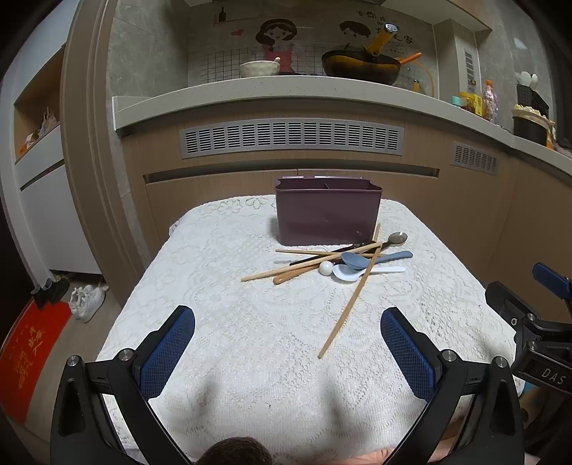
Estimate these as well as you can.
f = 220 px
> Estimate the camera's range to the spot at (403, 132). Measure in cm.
~47.9 centimeters.
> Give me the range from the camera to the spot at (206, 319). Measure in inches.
~10.1 inches.
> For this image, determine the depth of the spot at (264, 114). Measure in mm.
~462 millimeters.
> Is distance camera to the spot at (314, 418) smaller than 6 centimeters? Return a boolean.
False
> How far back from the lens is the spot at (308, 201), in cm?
~35.2 centimeters.
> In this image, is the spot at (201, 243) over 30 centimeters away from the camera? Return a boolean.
True
